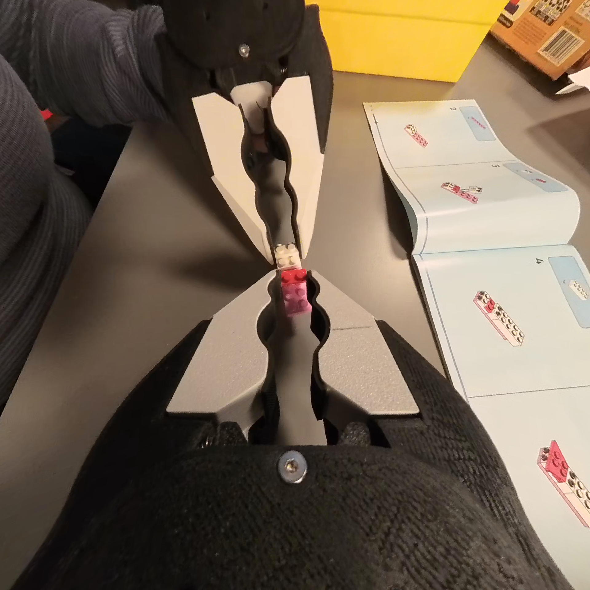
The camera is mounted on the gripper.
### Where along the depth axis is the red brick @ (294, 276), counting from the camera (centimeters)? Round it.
15 centimeters

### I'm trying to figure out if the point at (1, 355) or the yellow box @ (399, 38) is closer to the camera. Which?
the point at (1, 355)

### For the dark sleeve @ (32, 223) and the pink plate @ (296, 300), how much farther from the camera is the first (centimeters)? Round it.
5 centimeters

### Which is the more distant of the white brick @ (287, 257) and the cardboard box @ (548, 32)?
the cardboard box

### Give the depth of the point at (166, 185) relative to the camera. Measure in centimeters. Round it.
22 centimeters

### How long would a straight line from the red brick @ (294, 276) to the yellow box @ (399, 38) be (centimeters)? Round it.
29 centimeters

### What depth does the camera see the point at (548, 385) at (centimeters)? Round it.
15 centimeters

